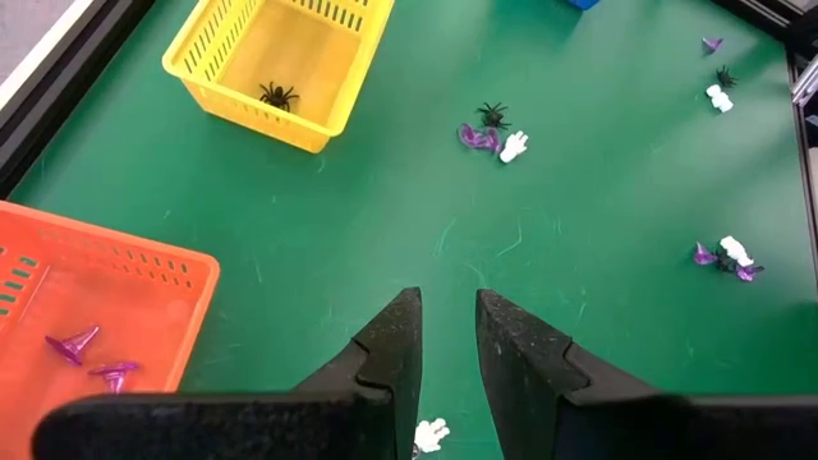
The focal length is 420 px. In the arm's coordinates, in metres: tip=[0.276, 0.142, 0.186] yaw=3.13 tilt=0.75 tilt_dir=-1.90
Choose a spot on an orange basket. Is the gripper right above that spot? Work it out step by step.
Orange basket: pixel (90, 276)
Where the gripper would land: (348, 356)
Offset right in the image ≈ -0.159 m
Offset up in the image ≈ 0.041 m
Image right, in the arm's axes = (cos(yaw), sin(yaw)) = (cos(3.13), sin(3.13)) = (-1.000, 0.012)
Image up, in the arm's axes = (-sin(yaw), cos(yaw)) = (-0.012, -1.000)
Move = offset right × image right + offset up × image up = -0.159 × (-1.000, 0.012) + 0.041 × (-0.012, -1.000) = (0.159, -0.043) m
New position = tip + move = (0.276, 0.142) + (0.159, -0.043) = (0.435, 0.099) m
Length of the move = √(0.159² + (-0.043)²) = 0.165 m
Lined up (within 0.02 m)? 0.165 ≥ 0.02, so no
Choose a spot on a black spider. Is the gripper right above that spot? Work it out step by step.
Black spider: pixel (283, 96)
Where the gripper would land: (348, 356)
Offset right in the image ≈ -0.064 m
Offset up in the image ≈ 0.191 m
Image right, in the arm's axes = (cos(yaw), sin(yaw)) = (cos(3.13), sin(3.13)) = (-1.000, 0.012)
Image up, in the arm's axes = (-sin(yaw), cos(yaw)) = (-0.012, -1.000)
Move = offset right × image right + offset up × image up = -0.064 × (-1.000, 0.012) + 0.191 × (-0.012, -1.000) = (0.062, -0.192) m
New position = tip + move = (0.276, 0.142) + (0.062, -0.192) = (0.338, -0.050) m
Length of the move = √(0.062² + (-0.192)²) = 0.202 m
Lined up (within 0.02 m)? 0.202 ≥ 0.02, so no
